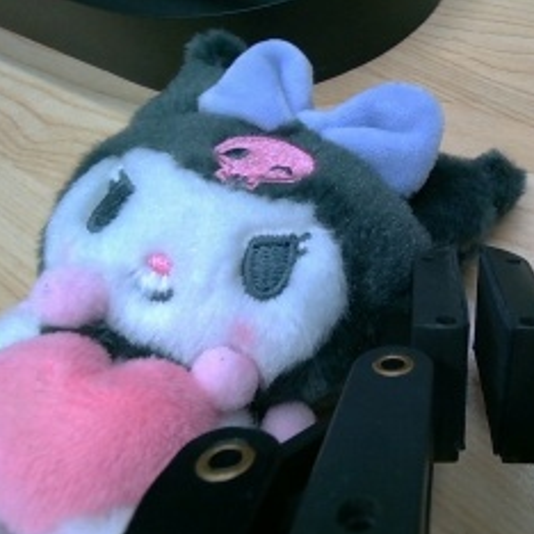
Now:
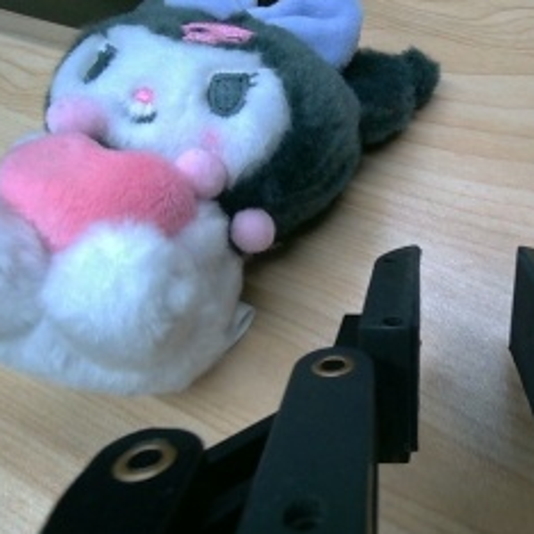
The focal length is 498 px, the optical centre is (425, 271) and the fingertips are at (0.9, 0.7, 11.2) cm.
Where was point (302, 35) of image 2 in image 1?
[367, 155]
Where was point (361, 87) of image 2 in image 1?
[434, 218]
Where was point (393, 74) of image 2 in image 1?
[472, 194]
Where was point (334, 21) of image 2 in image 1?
[408, 137]
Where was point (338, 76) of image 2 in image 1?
[408, 212]
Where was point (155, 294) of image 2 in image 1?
out of view
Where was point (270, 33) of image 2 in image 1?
[329, 163]
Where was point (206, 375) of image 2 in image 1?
out of view
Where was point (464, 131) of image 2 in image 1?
out of view
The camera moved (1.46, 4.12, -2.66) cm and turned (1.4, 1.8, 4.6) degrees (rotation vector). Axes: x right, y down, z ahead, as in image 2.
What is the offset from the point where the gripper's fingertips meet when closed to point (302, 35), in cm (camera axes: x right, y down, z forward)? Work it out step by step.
Same point in image 1: (367, 155)
Lens distortion: small
Corrected for the turn = (367, 155) rotated by (-1.4, -1.8, -4.6) degrees = (343, 173)
Disparity in y = 173 − 35 = 138 px
Pixels from centre = 173 − 271 = -98 px
Depth = (focal length × move down − pixels from centre × move ahead) ÷ disparity = (498 × 4.12 − (-98) × (-2.66)) ÷ 138 = (2051.76 − 260.68) ÷ 138 = 1791.08 ÷ 138 = 13.0 cm
Right of the camera = (x − centre x) × depth ÷ focal length = (302 − 425) × 13.0 ÷ 498 = -3.2 cm
Down from the camera = (y − centre y) × depth ÷ focal length = (35 − 271) × 13.0 ÷ 498 = -6.2 cm
Offset = (right, down, depth) − fingertips = (-3.2, -6.2, 13.0) − (0.9, 0.7, 11.2) = (-4.1, -6.9, 1.8) cm
Between the fingers? no
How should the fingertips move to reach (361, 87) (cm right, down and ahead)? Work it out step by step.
Same point in image 1: (434, 218)
Lens distortion: small
Corrected for the turn = (434, 218) rotated by (-1.4, -1.8, -4.6) degrees = (415, 230)
Disparity in y = 230 − 87 = 143 px
Pixels from centre = 230 − 271 = -41 px
Depth = (focal length × move down − pixels from centre × move ahead) ÷ disparity = (498 × 4.12 − (-41) × (-2.66)) ÷ 143 = (2051.76 − 109.06) ÷ 143 = 1942.7 ÷ 143 = 13.6 cm
Right of the camera = (x − centre x) × depth ÷ focal length = (361 − 425) × 13.6 ÷ 498 = -1.7 cm
Down from the camera = (y − centre y) × depth ÷ focal length = (87 − 271) × 13.6 ÷ 498 = -5.0 cm
Offset = (right, down, depth) − fingertips = (-1.7, -5.0, 13.6) − (0.9, 0.7, 11.2) = (-2.6, -5.7, 2.4) cm
Between the fingers? no
